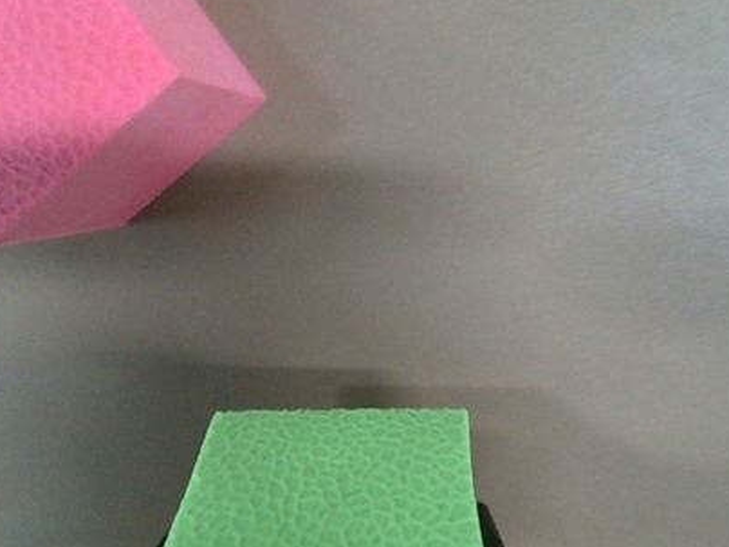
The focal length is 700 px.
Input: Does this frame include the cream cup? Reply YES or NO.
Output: NO
